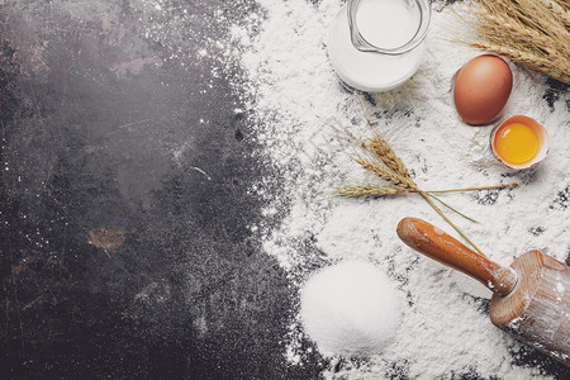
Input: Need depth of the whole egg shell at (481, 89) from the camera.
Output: 51 centimeters.
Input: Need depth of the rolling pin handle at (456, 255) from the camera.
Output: 50 centimeters.
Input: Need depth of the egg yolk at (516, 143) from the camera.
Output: 54 centimeters.
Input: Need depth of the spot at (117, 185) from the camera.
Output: 56 centimeters.
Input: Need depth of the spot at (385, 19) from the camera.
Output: 51 centimeters.
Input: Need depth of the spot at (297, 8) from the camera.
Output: 56 centimeters.
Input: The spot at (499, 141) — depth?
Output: 54 centimeters.
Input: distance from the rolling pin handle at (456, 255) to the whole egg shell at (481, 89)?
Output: 13 centimeters.
